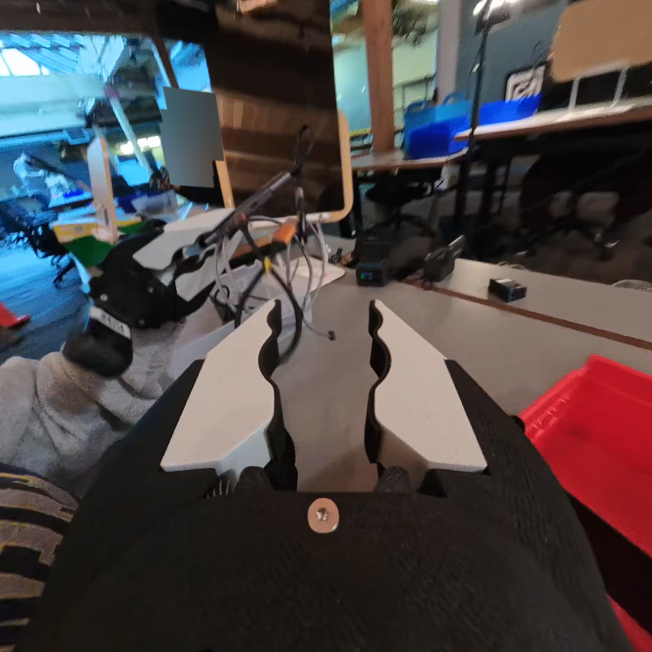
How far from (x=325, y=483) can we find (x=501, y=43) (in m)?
4.260

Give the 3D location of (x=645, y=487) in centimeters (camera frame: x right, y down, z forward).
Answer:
(30.7, 15.5, 26.3)

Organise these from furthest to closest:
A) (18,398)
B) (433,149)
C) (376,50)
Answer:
(376,50) → (433,149) → (18,398)

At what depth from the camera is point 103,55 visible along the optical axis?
15.294ft

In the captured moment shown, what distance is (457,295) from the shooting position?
581mm

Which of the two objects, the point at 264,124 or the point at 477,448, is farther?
the point at 264,124

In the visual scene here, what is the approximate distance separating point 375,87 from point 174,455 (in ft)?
10.977

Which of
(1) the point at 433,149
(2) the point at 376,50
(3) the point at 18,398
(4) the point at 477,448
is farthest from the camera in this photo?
(2) the point at 376,50

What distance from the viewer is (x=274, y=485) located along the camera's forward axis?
1.065ft

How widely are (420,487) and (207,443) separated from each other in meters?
0.053

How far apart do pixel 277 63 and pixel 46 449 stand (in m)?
0.791

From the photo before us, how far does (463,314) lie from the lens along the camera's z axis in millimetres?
528

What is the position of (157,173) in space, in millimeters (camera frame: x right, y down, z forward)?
(-1330, -1206, 2157)

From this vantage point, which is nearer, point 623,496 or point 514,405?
point 623,496

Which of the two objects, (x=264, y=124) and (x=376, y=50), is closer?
(x=264, y=124)

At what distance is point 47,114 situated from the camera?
14.626 feet

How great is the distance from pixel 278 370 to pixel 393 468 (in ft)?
1.452

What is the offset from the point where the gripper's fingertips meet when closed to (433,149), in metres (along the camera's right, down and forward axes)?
(0.677, -1.093, 1.563)

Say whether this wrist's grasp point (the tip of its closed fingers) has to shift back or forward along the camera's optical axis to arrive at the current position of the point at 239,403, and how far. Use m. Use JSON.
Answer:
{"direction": "back", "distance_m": 0.076}

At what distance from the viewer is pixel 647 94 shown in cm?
122.4

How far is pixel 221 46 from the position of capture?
600mm

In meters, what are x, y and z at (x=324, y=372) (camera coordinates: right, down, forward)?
(-0.003, 0.079, 0.468)

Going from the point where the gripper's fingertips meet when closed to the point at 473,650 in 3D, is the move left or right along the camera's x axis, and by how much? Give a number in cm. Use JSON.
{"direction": "right", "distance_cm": 2.0}

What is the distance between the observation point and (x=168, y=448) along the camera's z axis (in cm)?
6.6

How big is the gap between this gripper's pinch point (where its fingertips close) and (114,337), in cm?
21.1

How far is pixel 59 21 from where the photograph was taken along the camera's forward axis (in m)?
3.946

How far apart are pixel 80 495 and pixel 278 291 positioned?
47.1cm
